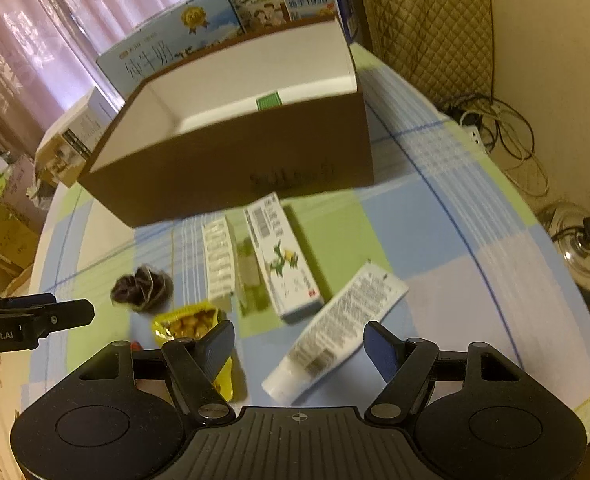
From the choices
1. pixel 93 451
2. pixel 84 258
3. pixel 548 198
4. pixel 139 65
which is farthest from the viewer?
pixel 548 198

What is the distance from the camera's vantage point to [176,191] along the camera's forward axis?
315 mm

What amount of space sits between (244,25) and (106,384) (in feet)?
2.209

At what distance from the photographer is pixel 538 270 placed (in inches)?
7.87

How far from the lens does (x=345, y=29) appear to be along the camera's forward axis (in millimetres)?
463

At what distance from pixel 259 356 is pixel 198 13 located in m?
0.572

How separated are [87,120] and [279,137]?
511 mm

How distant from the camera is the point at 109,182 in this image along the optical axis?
0.296 m

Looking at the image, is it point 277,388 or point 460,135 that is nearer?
point 277,388

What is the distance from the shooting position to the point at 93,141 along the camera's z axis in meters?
0.514

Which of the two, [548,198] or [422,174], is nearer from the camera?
[422,174]

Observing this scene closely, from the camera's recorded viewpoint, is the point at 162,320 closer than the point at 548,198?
Yes

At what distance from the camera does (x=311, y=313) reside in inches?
9.62

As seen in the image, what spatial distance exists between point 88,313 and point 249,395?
149 mm

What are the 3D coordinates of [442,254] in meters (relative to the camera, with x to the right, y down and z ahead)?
(0.133, 0.012, 0.240)

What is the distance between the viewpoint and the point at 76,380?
2.17 inches

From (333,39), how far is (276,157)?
0.829ft

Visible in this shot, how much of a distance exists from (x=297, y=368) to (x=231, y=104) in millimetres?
447

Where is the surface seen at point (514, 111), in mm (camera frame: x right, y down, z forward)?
(659, -403, 645)

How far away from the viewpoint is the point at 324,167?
280 millimetres

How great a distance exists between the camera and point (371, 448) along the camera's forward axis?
44 mm

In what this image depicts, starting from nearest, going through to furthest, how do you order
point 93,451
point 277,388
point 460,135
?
1. point 93,451
2. point 277,388
3. point 460,135

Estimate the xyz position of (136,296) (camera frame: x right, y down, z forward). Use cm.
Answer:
(-16.8, 5.8, 27.5)
